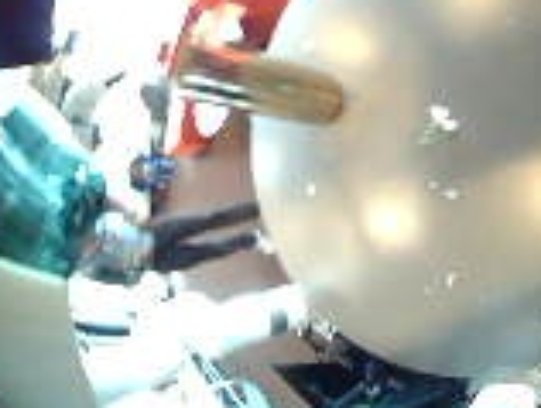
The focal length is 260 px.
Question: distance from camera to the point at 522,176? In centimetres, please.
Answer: 20.7 centimetres

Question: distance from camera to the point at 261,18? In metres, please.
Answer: 1.626 metres

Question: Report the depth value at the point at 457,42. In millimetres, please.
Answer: 231 millimetres

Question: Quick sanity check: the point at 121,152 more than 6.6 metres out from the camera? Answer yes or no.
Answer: No

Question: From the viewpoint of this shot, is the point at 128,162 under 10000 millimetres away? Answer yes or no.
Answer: Yes

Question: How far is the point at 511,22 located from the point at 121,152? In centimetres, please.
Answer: 557.4 centimetres

